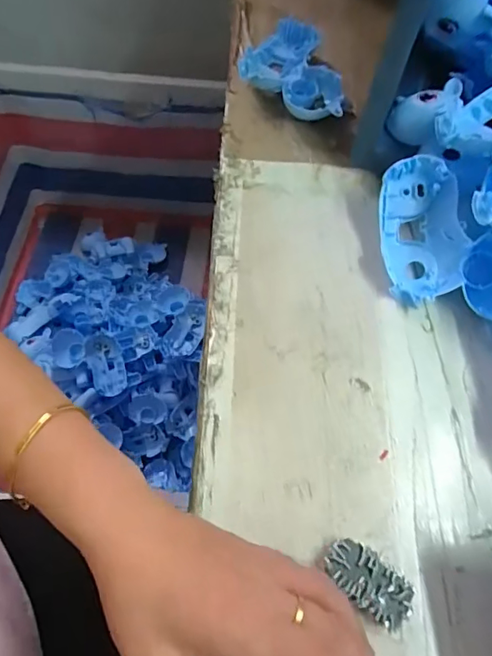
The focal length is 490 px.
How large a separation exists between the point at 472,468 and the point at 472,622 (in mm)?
96

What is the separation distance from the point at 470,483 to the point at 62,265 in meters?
1.01

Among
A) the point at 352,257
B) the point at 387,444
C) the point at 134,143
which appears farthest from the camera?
the point at 134,143

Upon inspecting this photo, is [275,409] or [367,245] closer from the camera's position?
[275,409]

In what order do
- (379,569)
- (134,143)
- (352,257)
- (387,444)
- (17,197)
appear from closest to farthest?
(379,569) → (387,444) → (352,257) → (134,143) → (17,197)

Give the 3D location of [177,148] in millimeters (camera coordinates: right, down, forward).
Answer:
(-159, -416, 1107)

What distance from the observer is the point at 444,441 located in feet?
1.22

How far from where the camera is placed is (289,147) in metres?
0.50

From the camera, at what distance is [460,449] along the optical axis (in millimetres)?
370

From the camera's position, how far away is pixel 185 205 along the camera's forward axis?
4.183ft

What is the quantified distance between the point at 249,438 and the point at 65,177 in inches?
42.57

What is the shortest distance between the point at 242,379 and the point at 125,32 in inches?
40.53

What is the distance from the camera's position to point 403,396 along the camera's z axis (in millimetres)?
386

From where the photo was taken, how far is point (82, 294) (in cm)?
109.3

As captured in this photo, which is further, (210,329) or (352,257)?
(352,257)

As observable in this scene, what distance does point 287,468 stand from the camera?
355 millimetres

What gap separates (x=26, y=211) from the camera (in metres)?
1.31

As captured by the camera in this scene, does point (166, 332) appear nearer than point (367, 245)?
No

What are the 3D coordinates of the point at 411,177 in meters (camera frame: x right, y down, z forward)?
(0.145, -0.133, 0.427)

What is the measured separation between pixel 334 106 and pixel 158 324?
24.18 inches

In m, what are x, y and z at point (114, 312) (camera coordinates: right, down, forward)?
(-0.277, -0.032, 1.021)

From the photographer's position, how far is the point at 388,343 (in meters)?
0.41

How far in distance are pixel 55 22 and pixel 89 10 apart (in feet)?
0.37
